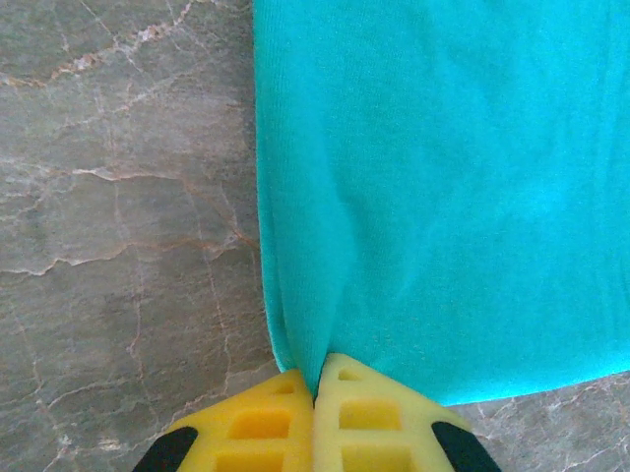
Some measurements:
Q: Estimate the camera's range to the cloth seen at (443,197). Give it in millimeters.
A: 108
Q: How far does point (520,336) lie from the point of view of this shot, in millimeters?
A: 118
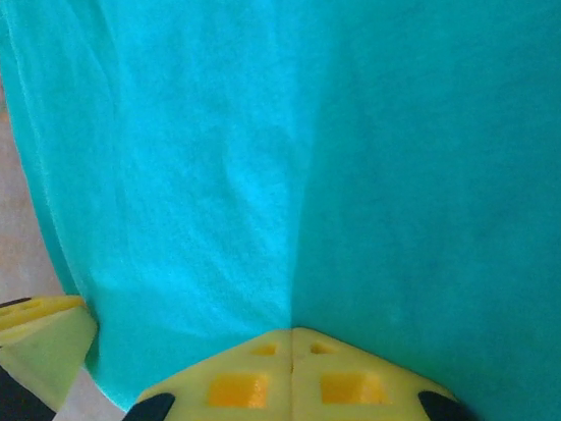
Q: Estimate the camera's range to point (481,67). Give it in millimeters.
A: 59
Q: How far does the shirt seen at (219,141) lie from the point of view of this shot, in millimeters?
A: 104
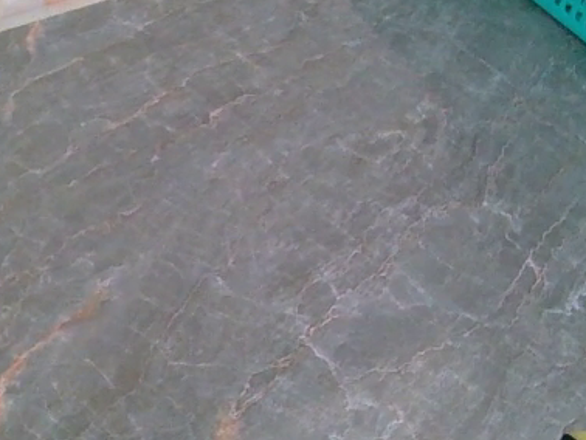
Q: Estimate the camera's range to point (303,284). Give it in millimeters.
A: 337
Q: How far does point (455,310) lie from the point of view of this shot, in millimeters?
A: 335
